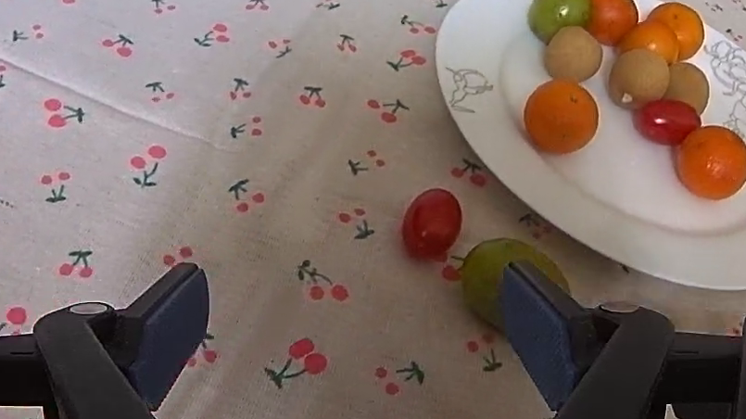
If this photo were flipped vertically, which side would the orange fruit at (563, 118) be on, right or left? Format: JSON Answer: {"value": "right"}
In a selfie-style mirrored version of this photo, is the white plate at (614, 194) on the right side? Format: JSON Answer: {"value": "no"}
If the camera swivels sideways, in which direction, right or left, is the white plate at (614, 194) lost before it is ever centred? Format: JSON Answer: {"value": "left"}
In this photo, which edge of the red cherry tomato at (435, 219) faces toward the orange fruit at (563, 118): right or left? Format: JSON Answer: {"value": "right"}
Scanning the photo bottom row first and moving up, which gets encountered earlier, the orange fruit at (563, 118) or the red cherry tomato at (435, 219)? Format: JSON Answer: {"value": "the red cherry tomato"}
